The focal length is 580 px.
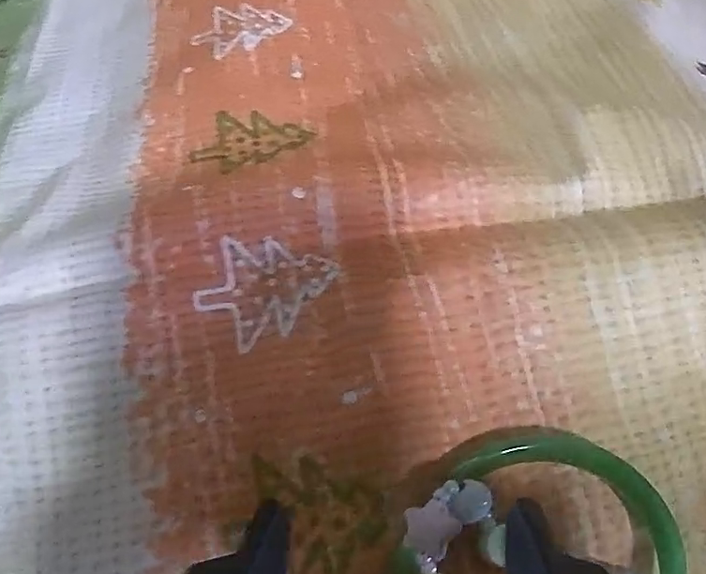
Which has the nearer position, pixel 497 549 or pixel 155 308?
pixel 497 549

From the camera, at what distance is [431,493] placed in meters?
0.131

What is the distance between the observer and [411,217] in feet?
0.551

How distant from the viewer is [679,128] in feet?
0.596

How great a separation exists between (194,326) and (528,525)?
0.332 ft

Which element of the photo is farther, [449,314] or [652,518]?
[449,314]

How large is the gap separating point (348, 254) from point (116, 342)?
70 mm

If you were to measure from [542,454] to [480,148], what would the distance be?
99mm

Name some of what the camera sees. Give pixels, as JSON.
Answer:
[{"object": "green bangle", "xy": [652, 516]}]

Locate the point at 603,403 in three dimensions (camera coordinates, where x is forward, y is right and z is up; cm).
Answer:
(13.8, 6.5, -2.9)

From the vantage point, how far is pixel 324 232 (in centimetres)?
16.7

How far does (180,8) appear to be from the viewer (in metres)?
0.233

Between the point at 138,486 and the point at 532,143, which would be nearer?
the point at 138,486

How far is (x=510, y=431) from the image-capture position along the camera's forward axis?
0.136 m

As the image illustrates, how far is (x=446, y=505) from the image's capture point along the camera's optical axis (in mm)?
121

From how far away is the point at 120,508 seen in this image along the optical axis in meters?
0.128

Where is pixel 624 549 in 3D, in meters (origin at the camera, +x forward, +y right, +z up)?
(0.119, 0.067, -0.063)

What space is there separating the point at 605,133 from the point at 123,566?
196 millimetres
